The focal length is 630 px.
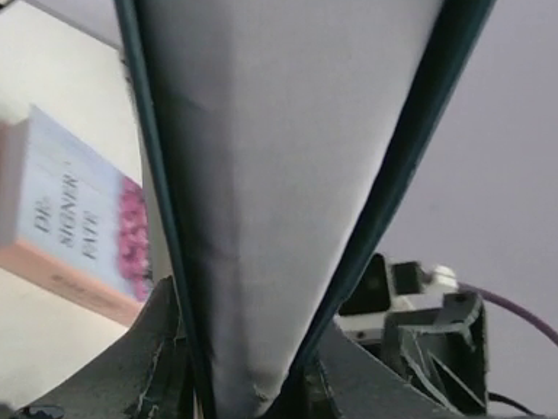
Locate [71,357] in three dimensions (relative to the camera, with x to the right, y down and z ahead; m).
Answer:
(-0.198, 0.141, 0.593)

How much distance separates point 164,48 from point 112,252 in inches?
23.38

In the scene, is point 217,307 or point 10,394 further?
point 10,394

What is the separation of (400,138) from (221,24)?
0.03 meters

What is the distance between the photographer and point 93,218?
24.63 inches

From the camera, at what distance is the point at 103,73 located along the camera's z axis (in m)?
0.84

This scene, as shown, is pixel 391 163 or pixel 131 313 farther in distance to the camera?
pixel 131 313

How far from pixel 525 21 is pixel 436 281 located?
0.46 m

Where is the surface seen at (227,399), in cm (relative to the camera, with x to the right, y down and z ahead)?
(-0.8, 2.8, 9.4)

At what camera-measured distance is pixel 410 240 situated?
30.34 inches

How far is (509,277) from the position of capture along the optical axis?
0.73 m

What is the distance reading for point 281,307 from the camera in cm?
8.5

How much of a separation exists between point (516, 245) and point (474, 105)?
0.561 feet

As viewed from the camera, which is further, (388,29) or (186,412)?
(186,412)

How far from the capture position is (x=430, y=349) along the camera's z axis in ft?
1.00

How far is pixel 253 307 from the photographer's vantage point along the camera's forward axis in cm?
8.4

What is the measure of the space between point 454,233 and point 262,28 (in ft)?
2.37

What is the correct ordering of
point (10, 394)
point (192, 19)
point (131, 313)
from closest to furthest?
1. point (192, 19)
2. point (10, 394)
3. point (131, 313)

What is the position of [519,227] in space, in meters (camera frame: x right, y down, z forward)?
(0.273, 0.021, 0.728)

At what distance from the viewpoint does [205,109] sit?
6.7 cm

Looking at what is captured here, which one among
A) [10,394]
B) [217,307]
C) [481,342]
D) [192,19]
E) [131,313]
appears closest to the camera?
[192,19]

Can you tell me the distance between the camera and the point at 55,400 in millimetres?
77

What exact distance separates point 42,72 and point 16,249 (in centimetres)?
27.1
